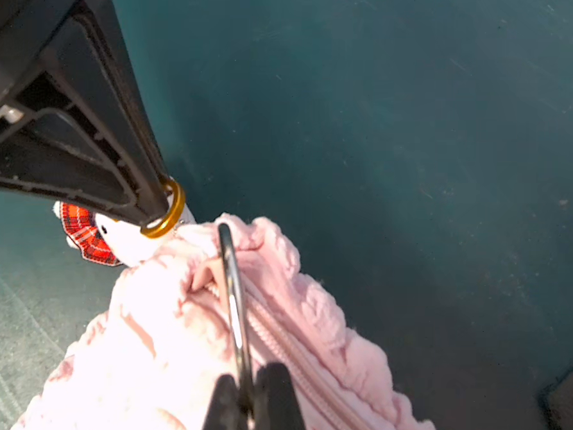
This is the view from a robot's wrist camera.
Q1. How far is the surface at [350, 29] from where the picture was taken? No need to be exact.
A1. From the lens, the surface at [350, 29] is about 31 centimeters away.

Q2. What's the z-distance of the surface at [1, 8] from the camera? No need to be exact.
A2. The surface at [1, 8] is at a depth of 9 centimeters.

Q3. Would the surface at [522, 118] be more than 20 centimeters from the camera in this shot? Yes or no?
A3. Yes.

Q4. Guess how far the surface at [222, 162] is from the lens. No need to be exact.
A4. The surface at [222, 162] lies at roughly 27 centimeters from the camera.

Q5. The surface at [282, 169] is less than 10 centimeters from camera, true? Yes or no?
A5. No.

